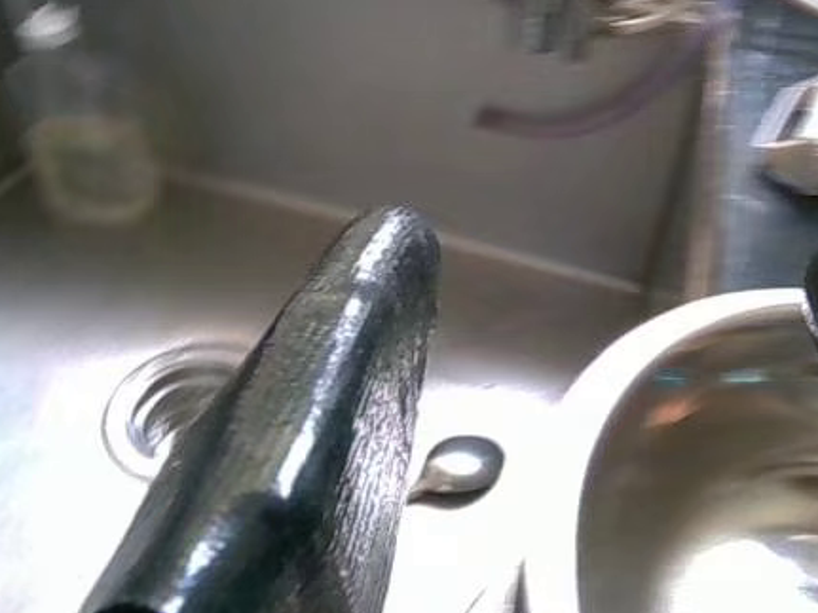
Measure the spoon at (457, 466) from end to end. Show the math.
Physical span ≈ 5.1 cm
Edge pixels: (422, 470), (503, 461)
Span in the image = √((503 - 422)² + (470 - 461)²) = 81 px
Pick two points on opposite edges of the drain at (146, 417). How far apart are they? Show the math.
Physical span ≈ 9.5 cm
Edge pixels: (114, 460), (203, 344)
Span in the image = √((203 - 114)² + (460 - 344)²) = 146 px
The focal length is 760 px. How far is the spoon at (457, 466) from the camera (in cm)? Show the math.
Depth = focal length · physical span / span in the image = 760 · 5.1 / 81 = 47.9 cm
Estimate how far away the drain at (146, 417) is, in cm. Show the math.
Depth = focal length · physical span / span in the image = 760 · 9.5 / 146 = 49.5 cm
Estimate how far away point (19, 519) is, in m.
0.425
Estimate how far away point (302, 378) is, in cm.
6.2
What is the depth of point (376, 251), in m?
0.081
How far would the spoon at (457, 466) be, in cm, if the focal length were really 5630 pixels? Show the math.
Depth = focal length · physical span / span in the image = 5630 · 5.1 / 81 = 354.5 cm
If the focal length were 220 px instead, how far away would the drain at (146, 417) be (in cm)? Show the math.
Depth = focal length · physical span / span in the image = 220 · 9.5 / 146 = 14.3 cm
